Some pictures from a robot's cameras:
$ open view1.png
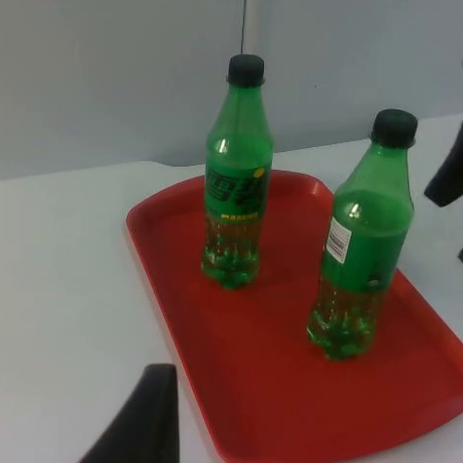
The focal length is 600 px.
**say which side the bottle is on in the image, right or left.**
right

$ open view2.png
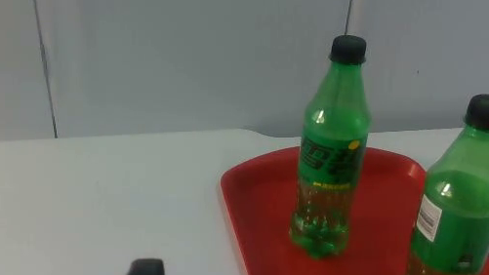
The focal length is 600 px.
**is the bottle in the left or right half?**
right

